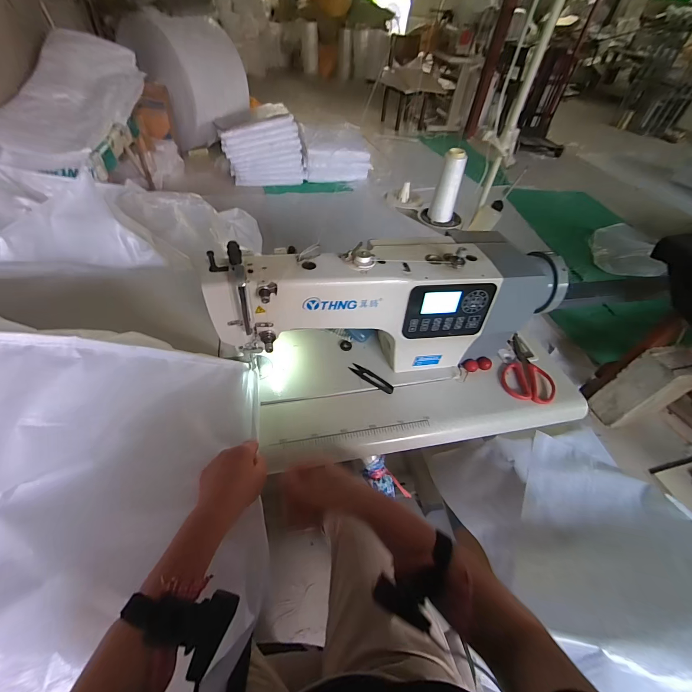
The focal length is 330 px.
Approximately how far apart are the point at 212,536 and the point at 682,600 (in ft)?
2.40

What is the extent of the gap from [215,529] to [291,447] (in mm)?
185

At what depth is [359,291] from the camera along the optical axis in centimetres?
50.5

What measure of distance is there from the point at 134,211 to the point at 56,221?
0.56 m

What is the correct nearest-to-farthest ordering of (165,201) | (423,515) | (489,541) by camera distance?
(489,541), (423,515), (165,201)

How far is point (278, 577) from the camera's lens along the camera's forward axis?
1048 millimetres

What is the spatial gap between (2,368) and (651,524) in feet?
3.63

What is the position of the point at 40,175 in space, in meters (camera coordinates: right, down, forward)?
(-1.323, -0.740, 1.427)

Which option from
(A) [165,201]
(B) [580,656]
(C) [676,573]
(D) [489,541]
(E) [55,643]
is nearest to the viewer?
(E) [55,643]

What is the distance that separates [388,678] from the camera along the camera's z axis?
45.3 cm

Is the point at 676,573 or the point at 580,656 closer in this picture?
the point at 580,656

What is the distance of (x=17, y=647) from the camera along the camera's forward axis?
36.8 centimetres

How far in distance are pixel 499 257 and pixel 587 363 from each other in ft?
4.84

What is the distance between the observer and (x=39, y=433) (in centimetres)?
39.9

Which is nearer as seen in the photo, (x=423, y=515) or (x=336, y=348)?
(x=336, y=348)

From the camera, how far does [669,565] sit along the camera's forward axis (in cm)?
58.2

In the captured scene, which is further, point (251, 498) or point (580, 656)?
point (580, 656)

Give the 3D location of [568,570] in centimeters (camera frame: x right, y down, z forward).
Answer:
(40.7, 41.0, 60.2)

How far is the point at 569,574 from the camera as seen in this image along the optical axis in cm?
59.8

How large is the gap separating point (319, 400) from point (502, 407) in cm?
35.6

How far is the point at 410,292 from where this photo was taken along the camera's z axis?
0.52m

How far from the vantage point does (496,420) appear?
63.0 centimetres

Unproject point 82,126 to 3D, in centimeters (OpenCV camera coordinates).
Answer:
(-156.8, -130.8, 195.9)
